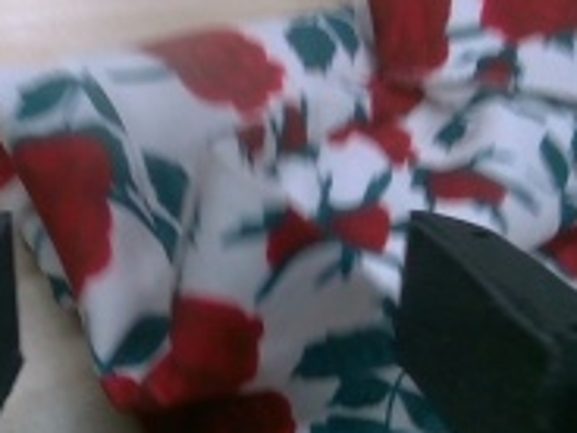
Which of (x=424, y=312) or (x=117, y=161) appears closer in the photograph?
(x=424, y=312)

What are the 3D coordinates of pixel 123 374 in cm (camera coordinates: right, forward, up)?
(-2.9, 11.5, -2.8)

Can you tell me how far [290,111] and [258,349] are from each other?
6.8cm

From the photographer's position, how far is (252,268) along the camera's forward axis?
10.6 cm

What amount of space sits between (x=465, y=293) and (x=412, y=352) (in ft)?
0.052

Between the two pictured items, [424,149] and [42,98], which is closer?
[42,98]

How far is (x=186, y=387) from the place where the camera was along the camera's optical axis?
11.1 centimetres

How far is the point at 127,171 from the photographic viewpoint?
0.128m

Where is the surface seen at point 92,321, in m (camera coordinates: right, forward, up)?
(-0.032, 0.109, -0.017)

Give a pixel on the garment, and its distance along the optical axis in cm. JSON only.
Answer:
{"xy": [359, 199], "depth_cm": 16.6}

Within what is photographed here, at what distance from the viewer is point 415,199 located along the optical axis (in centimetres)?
17.2

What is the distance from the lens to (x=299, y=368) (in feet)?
0.376

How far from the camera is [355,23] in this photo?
195 mm

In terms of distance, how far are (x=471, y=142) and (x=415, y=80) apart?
0.023m

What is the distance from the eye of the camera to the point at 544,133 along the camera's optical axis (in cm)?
19.1

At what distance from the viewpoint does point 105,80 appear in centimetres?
12.7

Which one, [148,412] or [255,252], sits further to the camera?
[148,412]

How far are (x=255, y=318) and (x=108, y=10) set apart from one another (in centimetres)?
11.8
